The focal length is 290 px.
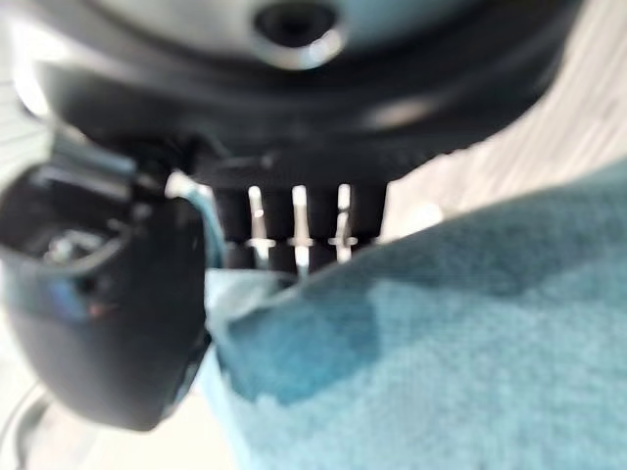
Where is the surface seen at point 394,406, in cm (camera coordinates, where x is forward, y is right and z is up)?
(8.9, 2.5, -4.9)

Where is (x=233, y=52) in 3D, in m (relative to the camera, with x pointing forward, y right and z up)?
(0.049, -0.013, 0.032)

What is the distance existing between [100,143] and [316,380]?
0.088m

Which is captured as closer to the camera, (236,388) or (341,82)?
(341,82)

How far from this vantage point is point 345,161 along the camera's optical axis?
0.077 metres

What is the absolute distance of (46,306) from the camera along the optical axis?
6.2 cm

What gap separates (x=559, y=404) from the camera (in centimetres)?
7.9

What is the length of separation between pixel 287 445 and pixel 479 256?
9.0 centimetres

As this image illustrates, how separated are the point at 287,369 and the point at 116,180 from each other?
0.246ft

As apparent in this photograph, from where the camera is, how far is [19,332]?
0.218 ft

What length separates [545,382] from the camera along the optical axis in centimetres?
8.2

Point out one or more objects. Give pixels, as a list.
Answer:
- cushion [440, 352]

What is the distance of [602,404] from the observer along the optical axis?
0.254ft

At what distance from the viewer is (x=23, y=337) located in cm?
6.7

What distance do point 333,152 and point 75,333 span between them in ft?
0.239

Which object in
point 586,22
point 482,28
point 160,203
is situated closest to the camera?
point 482,28

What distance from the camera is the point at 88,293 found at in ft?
0.207

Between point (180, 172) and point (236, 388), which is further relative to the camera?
point (236, 388)
